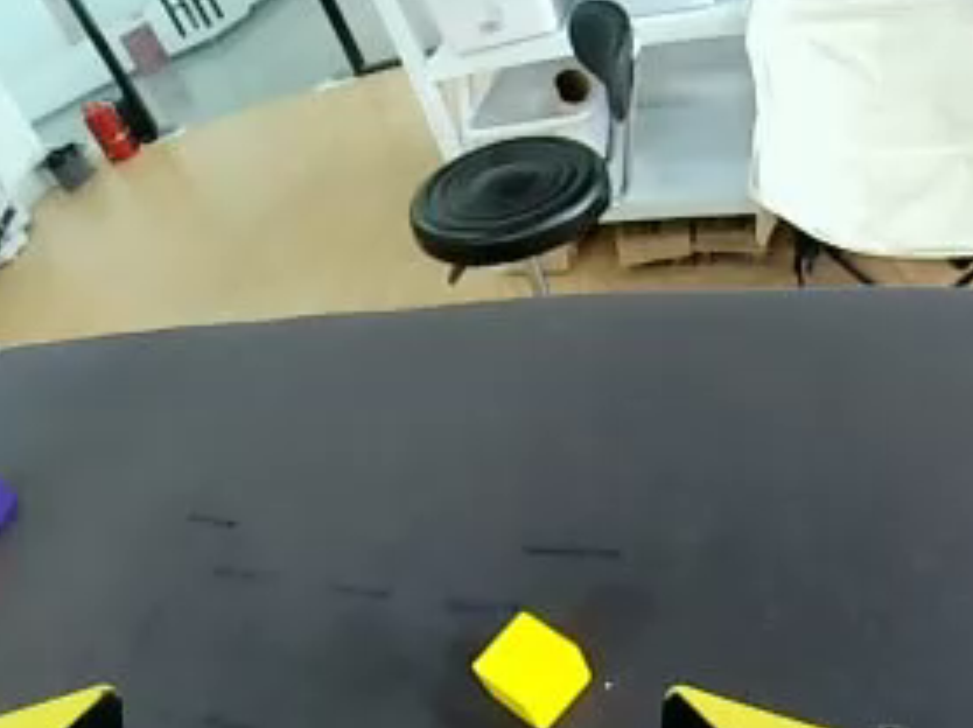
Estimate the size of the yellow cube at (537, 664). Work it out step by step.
Real size ≈ 3.5 cm
Edges: (503, 706), (564, 634)
Size in the image = √((564 - 503)² + (706 - 634)²) = 94 px
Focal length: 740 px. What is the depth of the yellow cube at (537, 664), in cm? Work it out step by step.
Distance = focal length · real size / size in the image = 740 · 3.5 / 94 = 27.6 cm
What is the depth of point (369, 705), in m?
0.31
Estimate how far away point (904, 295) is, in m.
0.34
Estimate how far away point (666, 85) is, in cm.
180.9
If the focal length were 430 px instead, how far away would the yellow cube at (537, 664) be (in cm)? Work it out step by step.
Distance = focal length · real size / size in the image = 430 · 3.5 / 94 = 16.0 cm
